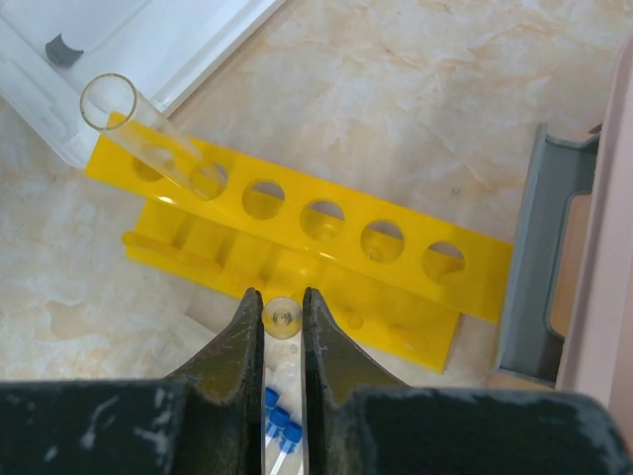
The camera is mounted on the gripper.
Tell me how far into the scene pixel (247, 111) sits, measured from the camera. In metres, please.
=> Approximately 0.323 m
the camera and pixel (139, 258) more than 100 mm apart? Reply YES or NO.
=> YES
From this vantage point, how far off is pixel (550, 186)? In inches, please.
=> Approximately 7.2 in
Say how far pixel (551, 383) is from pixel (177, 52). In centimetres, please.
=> Approximately 32.4 cm
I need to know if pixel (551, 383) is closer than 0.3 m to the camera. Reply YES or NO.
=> YES
